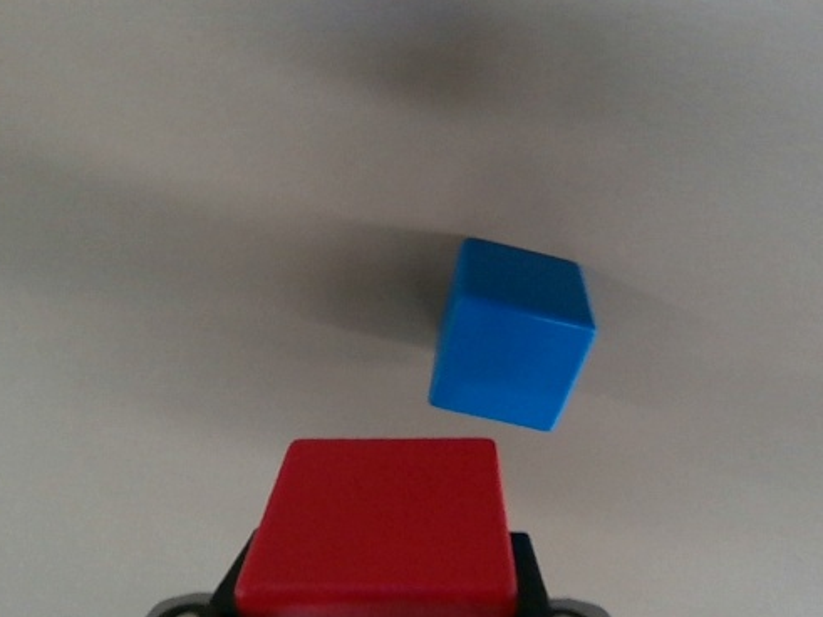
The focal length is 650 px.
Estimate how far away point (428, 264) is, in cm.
26.7
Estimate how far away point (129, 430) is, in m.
0.326
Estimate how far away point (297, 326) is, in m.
0.287
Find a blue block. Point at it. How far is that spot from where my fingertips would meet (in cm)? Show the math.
Where the fingertips would meet: at (395, 564), depth ≈ 16.4 cm
Blue block: at (512, 334), depth ≈ 22.6 cm
Ahead = object depth - fingertip depth = 22.6 - 16.4 = 6.2 cm
Right of the fingertips ≈ 3.6 cm
Down from the fingertips ≈ -5.7 cm
Total distance = sqrt(ahead^2 + right^2 + down^2) = sqrt(6.2^2 + 3.6^2 + (-5.7)^2) = 9.2 cm
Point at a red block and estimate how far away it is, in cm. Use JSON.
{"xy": [374, 542], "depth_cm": 13.1}
